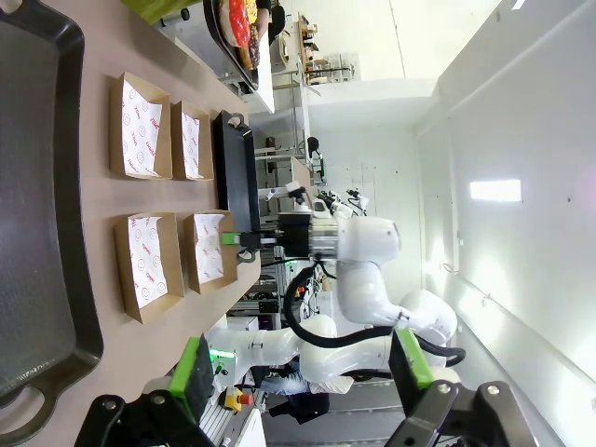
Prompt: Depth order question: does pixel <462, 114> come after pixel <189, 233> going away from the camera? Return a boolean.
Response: true

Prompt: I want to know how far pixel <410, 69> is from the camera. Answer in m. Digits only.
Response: 4.03

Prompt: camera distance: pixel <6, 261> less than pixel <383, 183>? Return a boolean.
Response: true

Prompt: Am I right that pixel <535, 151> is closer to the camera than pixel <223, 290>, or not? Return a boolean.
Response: false

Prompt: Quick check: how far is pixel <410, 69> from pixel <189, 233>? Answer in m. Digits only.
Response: 4.40

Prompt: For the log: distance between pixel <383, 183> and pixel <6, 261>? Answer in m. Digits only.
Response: 4.84

